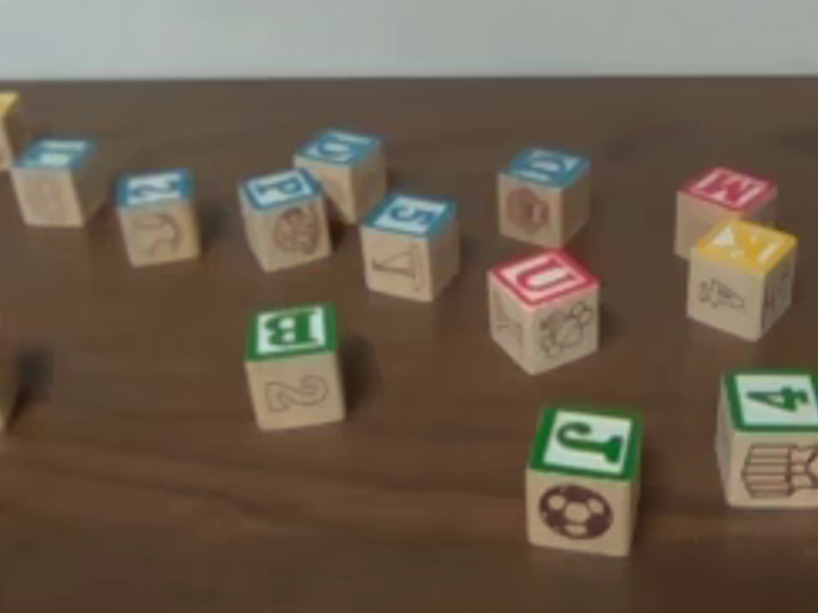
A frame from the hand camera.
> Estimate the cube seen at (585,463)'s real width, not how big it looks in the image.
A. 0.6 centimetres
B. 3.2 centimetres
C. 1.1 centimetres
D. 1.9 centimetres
B.
